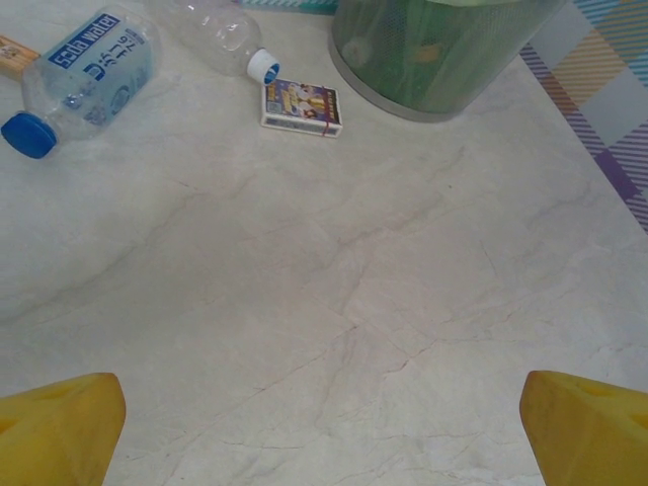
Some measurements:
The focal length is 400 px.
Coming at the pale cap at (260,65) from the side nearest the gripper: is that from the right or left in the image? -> right
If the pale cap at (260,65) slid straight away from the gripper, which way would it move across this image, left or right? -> left
